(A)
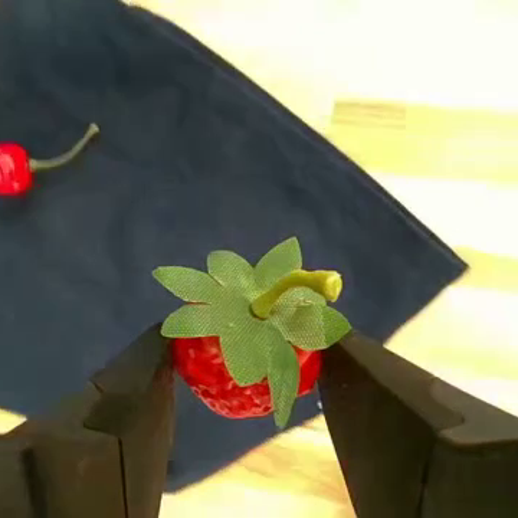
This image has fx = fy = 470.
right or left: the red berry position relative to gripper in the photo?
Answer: left
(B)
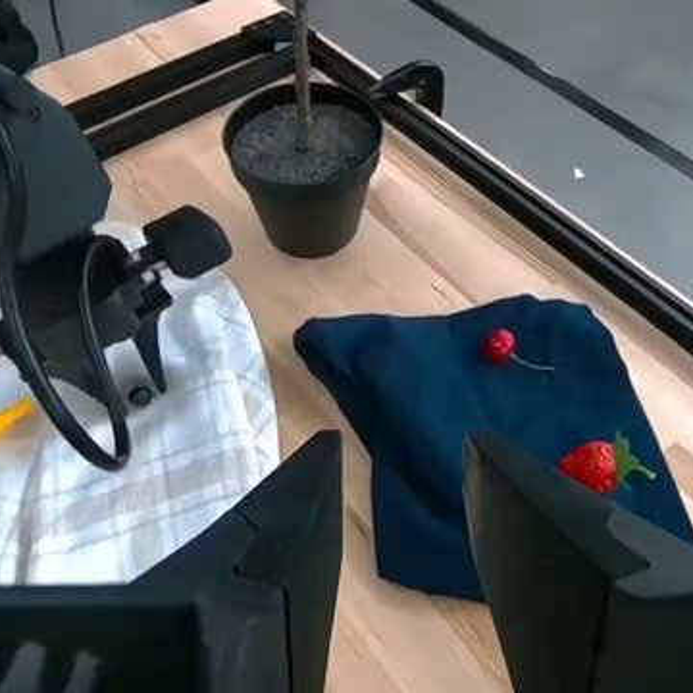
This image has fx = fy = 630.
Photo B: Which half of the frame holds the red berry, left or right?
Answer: right
